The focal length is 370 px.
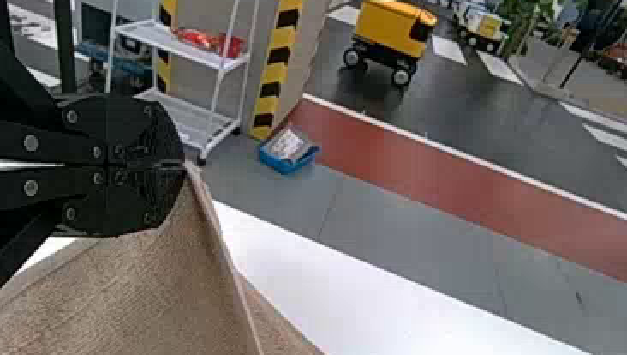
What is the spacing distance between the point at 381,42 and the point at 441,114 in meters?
0.922

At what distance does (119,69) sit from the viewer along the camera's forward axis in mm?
2073

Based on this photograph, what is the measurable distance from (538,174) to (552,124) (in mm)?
1819

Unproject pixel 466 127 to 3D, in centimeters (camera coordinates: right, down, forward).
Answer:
(138.5, -45.2, 335.4)

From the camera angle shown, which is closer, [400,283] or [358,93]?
[400,283]

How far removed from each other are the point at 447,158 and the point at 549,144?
164.0 centimetres

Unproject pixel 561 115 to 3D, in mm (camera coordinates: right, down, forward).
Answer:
(3162, -791, 4721)

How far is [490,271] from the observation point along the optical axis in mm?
1744

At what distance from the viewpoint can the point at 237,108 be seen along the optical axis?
203.4 centimetres

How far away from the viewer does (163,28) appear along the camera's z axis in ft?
5.895

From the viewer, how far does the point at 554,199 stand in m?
2.584

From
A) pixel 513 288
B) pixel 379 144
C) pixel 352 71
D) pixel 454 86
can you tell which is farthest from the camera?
pixel 454 86

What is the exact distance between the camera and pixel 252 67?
6.230 feet

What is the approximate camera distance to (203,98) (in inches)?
82.00

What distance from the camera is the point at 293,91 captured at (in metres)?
2.378

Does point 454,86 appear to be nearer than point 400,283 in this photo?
No

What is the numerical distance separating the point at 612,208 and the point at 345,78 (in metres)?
2.397
